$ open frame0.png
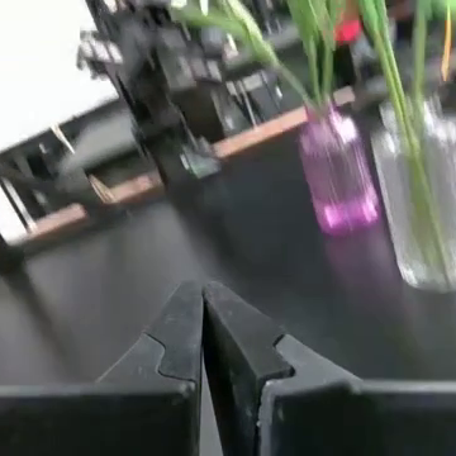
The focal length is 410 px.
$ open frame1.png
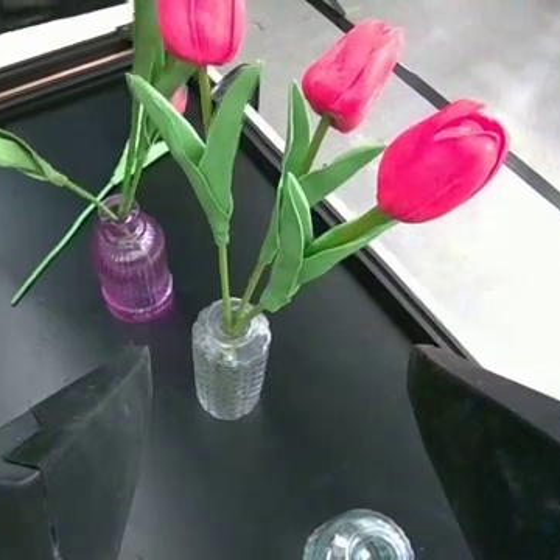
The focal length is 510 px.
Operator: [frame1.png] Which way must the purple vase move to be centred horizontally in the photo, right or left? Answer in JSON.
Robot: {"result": "right"}
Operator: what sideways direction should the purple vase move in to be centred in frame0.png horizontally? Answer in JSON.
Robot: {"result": "left"}
